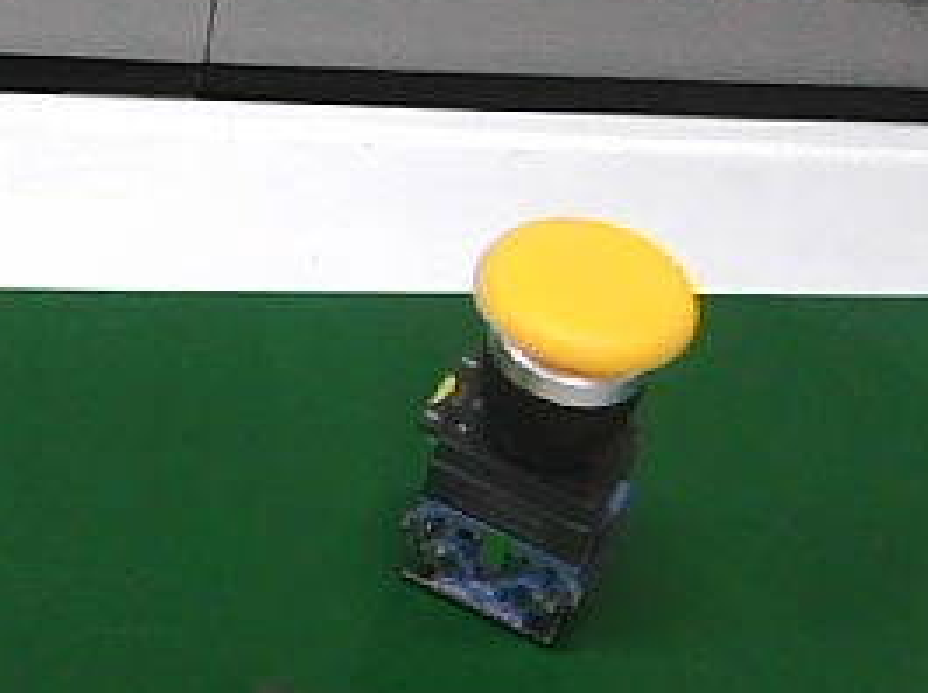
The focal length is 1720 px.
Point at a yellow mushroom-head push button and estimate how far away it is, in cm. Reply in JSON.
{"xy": [583, 306], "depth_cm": 30.2}
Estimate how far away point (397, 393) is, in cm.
38.2
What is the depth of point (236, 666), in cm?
32.4
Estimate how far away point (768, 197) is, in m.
0.571
